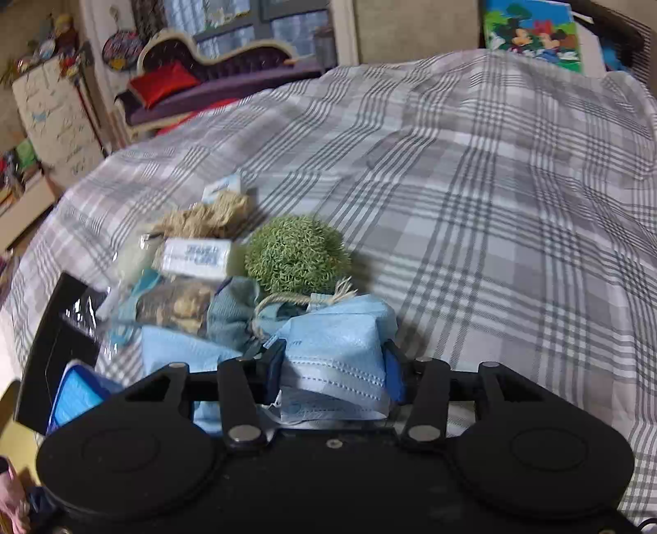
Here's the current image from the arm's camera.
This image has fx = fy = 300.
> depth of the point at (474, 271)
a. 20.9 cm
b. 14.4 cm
a. 20.9 cm
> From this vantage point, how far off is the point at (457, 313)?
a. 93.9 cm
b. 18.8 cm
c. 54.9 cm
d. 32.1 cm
b. 18.8 cm
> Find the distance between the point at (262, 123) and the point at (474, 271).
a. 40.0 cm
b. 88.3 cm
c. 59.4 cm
a. 40.0 cm
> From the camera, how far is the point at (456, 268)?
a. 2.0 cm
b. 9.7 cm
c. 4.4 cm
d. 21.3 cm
d. 21.3 cm
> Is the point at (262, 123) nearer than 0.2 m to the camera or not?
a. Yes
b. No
b. No
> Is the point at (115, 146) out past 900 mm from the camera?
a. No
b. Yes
b. Yes
